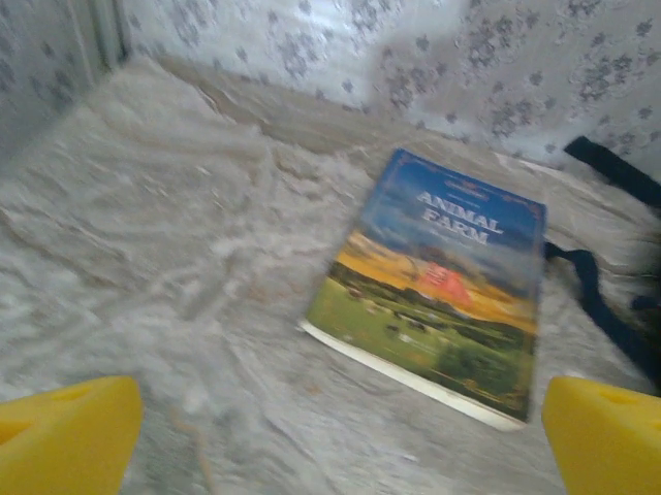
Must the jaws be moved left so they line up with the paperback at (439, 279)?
no

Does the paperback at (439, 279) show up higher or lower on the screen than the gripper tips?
higher

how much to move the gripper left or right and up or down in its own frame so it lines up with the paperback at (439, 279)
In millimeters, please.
right by 76 millimeters and down by 80 millimeters

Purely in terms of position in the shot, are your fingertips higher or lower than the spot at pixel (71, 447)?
higher

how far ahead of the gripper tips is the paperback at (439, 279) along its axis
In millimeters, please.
188 millimeters

